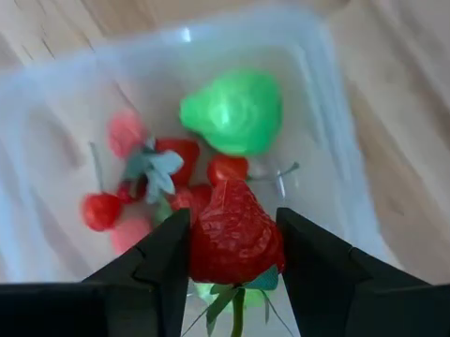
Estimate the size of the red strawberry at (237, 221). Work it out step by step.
Actual span ≈ 3.4 cm
Opposite edges: (237, 180), (237, 283)
Apparent span = 283 - 180 = 103 px
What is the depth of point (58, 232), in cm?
21.2
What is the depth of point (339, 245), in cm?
7.6
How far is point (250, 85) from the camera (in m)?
0.17
